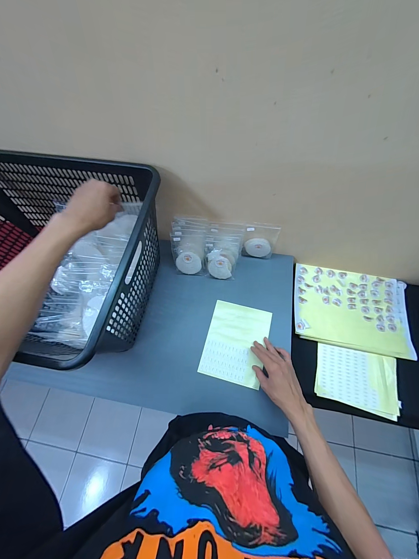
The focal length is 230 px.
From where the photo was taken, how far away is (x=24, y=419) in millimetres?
1342

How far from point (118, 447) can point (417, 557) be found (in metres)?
1.649

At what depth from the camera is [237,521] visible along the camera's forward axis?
0.245 metres

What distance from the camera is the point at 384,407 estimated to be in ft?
1.987

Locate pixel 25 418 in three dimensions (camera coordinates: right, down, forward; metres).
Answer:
(-1.095, 0.829, 1.349)

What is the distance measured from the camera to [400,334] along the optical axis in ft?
2.247

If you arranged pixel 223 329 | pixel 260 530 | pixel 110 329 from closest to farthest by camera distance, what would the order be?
1. pixel 260 530
2. pixel 110 329
3. pixel 223 329

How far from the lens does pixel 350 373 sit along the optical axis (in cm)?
65.0

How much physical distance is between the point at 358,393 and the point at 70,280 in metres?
0.848

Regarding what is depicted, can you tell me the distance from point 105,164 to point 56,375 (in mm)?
620

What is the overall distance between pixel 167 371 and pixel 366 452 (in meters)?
1.493

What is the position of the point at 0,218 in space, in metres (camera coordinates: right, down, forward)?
(-0.618, -0.182, 0.670)

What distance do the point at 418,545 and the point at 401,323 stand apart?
1254 mm

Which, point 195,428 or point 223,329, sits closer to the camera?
point 195,428

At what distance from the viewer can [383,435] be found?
4.270 feet

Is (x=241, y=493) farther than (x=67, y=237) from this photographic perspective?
No

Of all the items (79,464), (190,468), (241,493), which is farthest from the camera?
(79,464)

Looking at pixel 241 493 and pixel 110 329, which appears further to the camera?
pixel 110 329

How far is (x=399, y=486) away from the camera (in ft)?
3.958

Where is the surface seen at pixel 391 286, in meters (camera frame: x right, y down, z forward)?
(0.601, 0.023, 0.746)

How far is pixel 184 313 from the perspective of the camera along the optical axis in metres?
0.686

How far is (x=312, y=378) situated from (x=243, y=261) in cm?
39.6

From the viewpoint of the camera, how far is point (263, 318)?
652 millimetres
